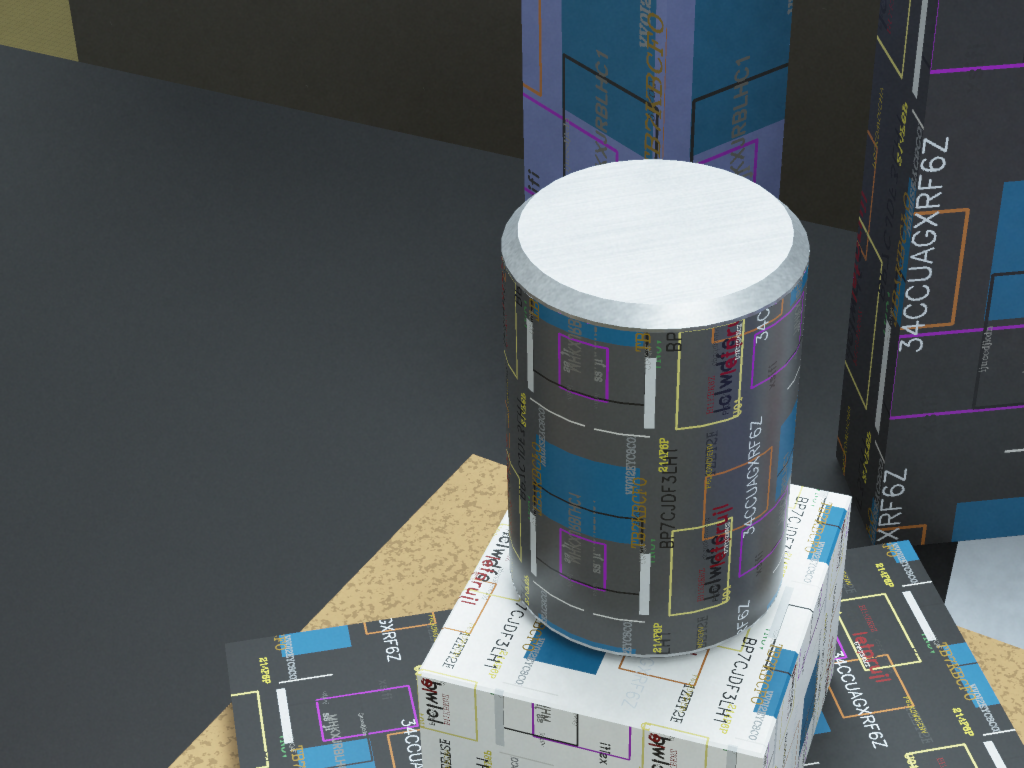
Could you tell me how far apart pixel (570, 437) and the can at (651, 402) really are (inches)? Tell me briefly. Straight-line distance, pixel (570, 437) to the can at (651, 402): 1.0 in.
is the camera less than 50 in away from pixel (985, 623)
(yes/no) Yes.
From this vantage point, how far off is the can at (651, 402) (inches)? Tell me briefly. The camera is separated from the can at (651, 402) by 18.1 in.
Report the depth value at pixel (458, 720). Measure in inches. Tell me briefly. The camera is separated from pixel (458, 720) by 20.3 in.
